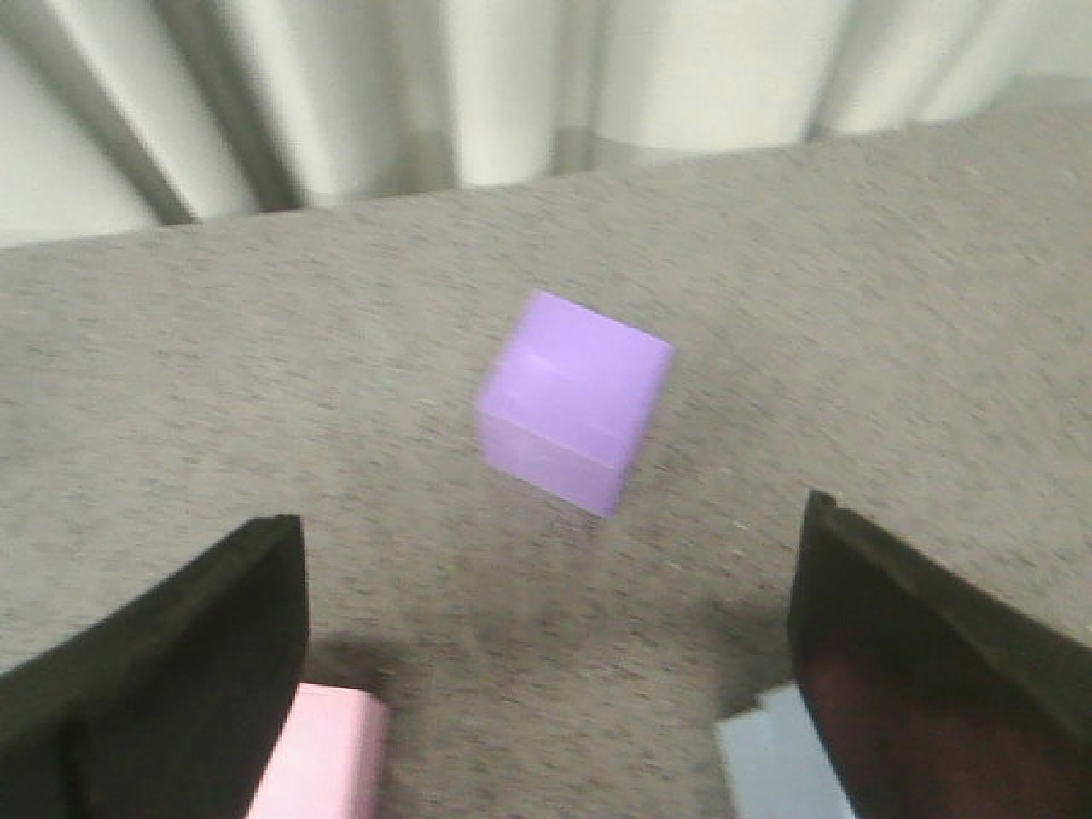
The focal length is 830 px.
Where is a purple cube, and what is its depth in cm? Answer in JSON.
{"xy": [567, 401], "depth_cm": 32.0}
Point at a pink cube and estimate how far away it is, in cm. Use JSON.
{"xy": [325, 766], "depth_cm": 26.0}
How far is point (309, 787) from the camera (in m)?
0.26
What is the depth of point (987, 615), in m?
0.08
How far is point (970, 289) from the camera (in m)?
0.42
